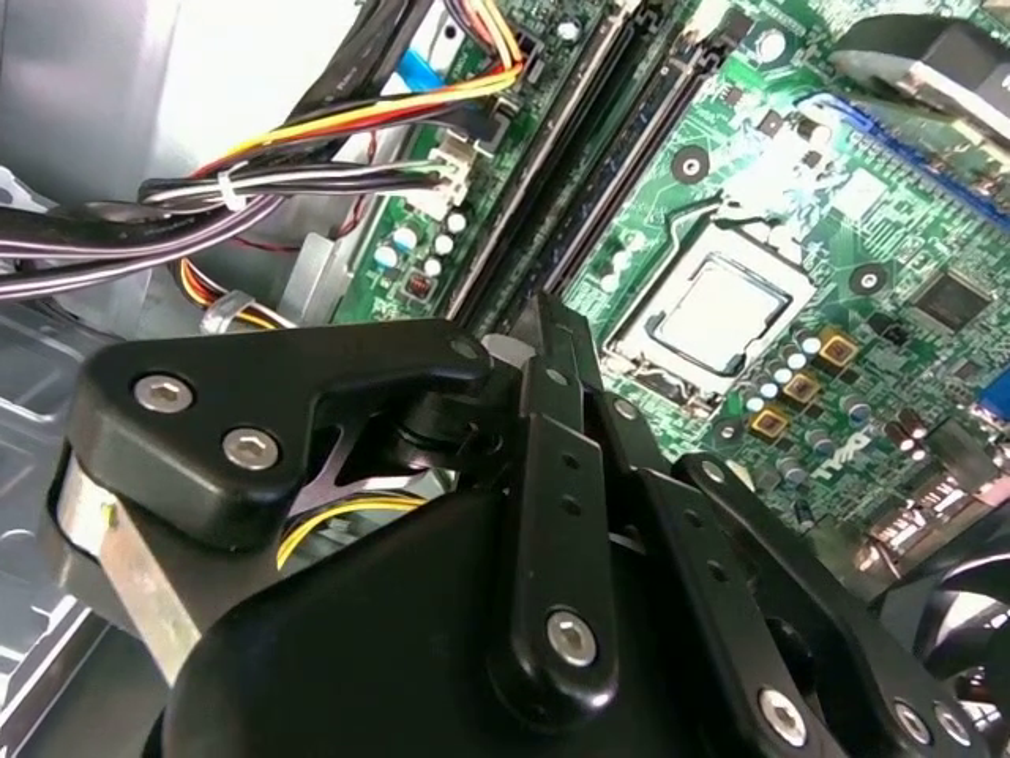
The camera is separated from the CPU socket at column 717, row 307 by 21.8 centimeters.
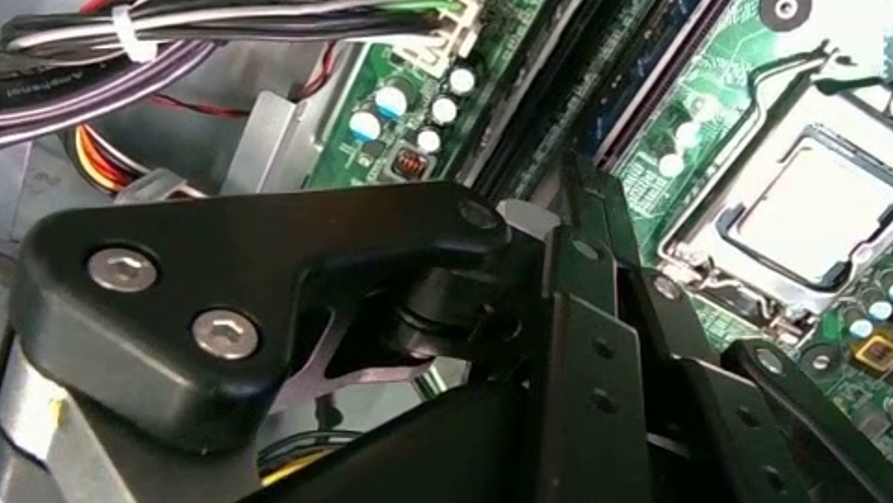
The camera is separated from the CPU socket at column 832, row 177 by 18.5 centimeters.
